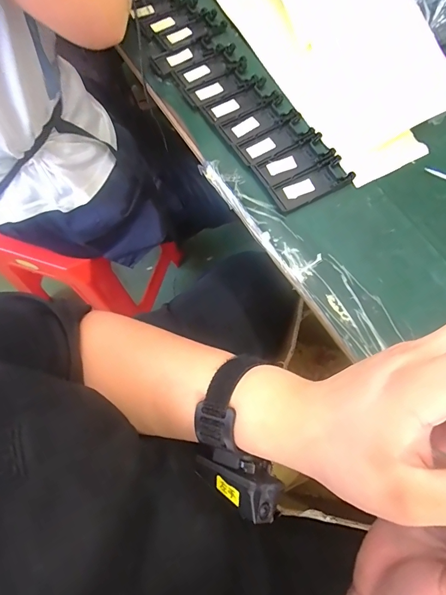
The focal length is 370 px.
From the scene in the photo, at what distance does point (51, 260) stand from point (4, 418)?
0.555 metres

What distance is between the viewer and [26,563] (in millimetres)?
186

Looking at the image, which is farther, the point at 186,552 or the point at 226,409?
the point at 186,552

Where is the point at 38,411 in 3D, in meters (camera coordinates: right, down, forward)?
(-0.116, 0.072, 0.231)

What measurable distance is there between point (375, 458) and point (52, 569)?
179 mm

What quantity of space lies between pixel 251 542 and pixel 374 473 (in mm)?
229

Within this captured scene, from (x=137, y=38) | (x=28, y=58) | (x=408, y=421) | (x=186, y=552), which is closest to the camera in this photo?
(x=408, y=421)

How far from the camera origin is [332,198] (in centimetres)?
44.2

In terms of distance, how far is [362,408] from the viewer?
195 mm

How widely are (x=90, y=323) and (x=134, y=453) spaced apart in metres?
0.128

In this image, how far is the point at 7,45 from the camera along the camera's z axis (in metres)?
0.380

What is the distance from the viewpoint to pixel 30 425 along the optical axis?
223 mm

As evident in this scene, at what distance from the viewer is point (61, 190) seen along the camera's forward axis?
0.560m

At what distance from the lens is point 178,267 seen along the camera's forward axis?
49.12 inches

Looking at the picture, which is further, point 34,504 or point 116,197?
point 116,197

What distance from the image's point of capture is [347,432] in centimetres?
19.9

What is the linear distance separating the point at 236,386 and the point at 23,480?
140 millimetres

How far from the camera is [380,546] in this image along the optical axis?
0.275 metres

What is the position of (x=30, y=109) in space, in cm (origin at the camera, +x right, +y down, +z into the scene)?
(-24.9, -24.3, 47.3)

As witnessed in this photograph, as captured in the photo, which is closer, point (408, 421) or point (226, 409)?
point (408, 421)

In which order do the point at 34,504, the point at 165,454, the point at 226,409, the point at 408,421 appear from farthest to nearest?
the point at 165,454 → the point at 226,409 → the point at 34,504 → the point at 408,421

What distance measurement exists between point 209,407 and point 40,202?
0.462 m

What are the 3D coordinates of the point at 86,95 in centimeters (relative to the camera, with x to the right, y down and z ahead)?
(-22.6, -33.3, 60.5)
